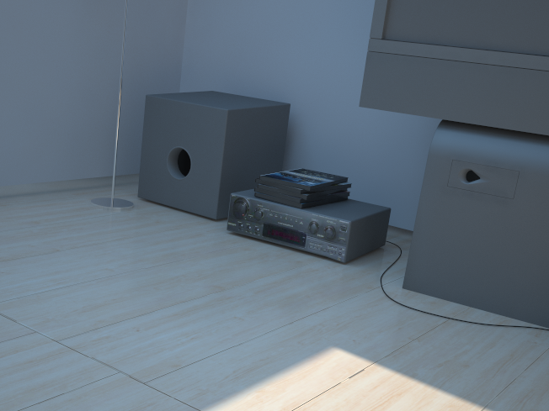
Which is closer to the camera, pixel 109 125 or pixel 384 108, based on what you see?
pixel 384 108

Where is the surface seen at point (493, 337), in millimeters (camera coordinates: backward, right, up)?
(-1874, 544, -330)

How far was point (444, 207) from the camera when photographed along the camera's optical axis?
2.11 meters

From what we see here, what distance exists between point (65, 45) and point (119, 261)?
1070 mm

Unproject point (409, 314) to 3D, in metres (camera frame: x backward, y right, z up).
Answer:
(-1.96, 0.35, -0.29)

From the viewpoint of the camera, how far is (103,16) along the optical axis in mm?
2899

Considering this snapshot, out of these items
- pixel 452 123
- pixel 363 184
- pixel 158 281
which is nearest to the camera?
pixel 158 281

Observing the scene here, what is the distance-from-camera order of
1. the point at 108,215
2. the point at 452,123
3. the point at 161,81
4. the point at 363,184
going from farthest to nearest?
the point at 161,81 → the point at 363,184 → the point at 108,215 → the point at 452,123

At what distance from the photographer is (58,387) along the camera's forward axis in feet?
4.31

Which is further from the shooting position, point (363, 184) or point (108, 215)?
point (363, 184)

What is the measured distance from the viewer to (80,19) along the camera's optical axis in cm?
281

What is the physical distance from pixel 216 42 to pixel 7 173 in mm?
1064

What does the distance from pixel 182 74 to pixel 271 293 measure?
1.62 meters

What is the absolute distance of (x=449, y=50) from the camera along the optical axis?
2.09m

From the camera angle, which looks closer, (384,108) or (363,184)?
(384,108)

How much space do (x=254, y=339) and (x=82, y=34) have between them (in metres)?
1.66

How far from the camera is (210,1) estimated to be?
320 cm

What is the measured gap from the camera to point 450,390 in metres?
1.53

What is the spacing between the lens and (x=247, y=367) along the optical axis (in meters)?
1.50

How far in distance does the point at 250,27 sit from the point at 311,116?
1.53 ft

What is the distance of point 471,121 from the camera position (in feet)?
6.83

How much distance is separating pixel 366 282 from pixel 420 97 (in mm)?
554

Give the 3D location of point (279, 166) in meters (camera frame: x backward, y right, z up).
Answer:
(-2.98, 0.02, 0.15)
